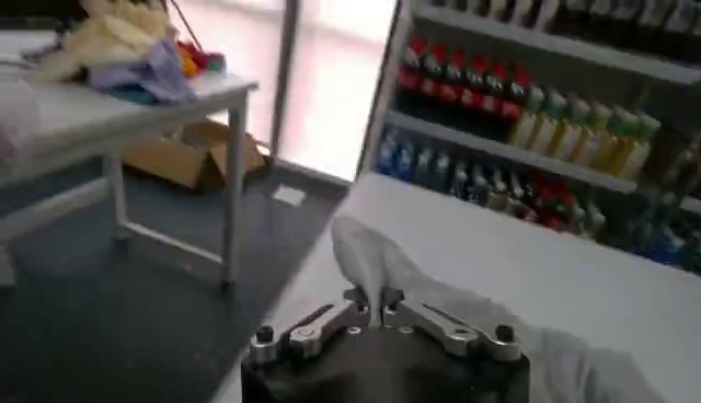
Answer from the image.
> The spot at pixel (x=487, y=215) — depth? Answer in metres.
It's roughly 0.579 metres from the lens.
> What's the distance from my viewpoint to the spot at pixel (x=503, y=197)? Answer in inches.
Depth: 51.5 inches.
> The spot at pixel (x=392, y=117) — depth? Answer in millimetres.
Maybe 1296 millimetres.
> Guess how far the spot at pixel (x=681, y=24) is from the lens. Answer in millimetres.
I'd estimate 1046 millimetres.
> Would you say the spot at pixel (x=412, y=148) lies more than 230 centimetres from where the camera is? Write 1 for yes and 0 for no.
0
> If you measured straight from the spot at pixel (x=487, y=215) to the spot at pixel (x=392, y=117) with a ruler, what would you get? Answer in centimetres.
Looks like 79.3 centimetres.
